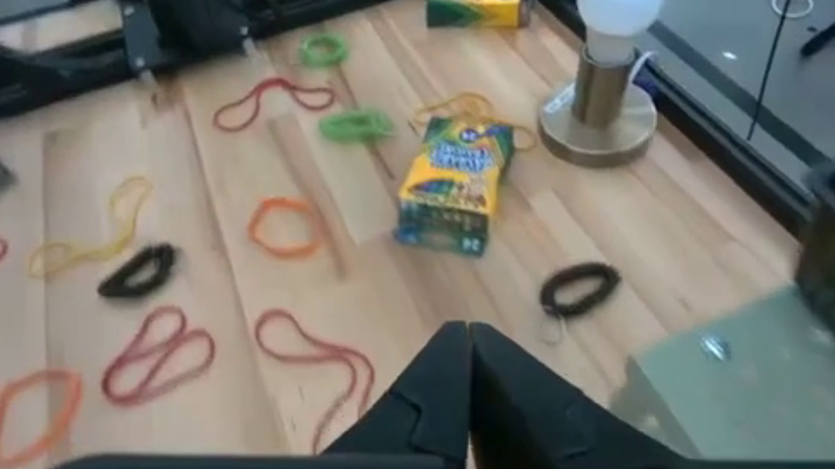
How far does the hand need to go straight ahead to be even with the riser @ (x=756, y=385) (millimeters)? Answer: 67
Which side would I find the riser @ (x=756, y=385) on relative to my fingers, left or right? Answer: right
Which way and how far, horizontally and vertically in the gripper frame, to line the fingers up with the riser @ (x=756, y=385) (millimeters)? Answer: 105 right, 56 down
